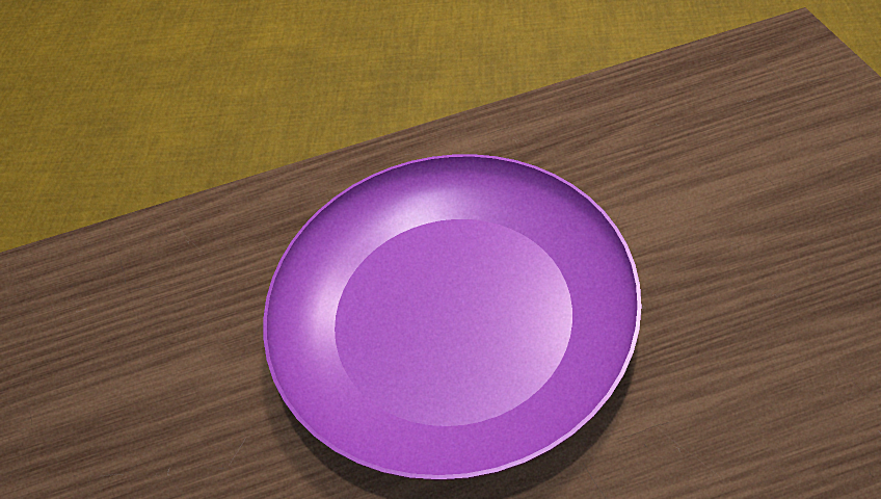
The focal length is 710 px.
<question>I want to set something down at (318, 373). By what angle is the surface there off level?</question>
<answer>~22°</answer>
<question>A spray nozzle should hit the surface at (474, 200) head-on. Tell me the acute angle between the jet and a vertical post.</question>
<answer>~22°</answer>
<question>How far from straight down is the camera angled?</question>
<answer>~37°</answer>
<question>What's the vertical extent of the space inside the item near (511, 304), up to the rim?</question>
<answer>~0.022 metres</answer>
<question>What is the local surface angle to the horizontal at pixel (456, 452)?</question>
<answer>~24°</answer>
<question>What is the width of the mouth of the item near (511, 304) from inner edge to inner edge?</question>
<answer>~0.199 metres</answer>
